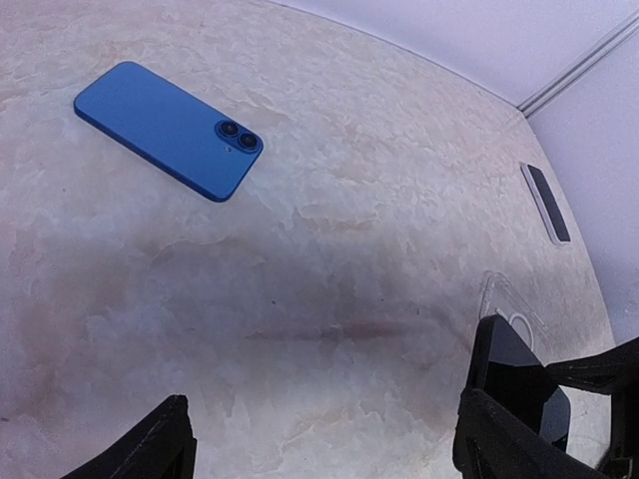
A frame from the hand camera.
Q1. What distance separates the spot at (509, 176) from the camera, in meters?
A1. 0.494 meters.

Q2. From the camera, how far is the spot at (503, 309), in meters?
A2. About 0.344 meters.

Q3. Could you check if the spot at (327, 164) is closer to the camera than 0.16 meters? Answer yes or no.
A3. no

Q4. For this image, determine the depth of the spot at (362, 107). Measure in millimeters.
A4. 370 millimeters.

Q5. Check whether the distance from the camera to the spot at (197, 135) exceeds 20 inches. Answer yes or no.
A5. no

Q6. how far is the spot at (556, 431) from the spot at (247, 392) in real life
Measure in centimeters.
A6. Just about 20.1 centimeters.

